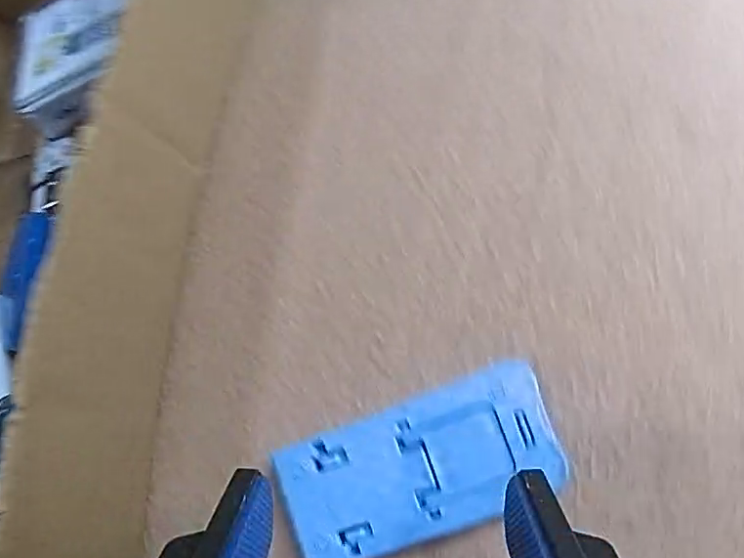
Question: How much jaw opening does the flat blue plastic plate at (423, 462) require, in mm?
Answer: Approximately 38 millimeters.

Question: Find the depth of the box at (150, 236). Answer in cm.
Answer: Approximately 17.4 centimeters.

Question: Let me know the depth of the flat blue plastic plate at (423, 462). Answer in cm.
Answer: Approximately 15.7 centimeters.

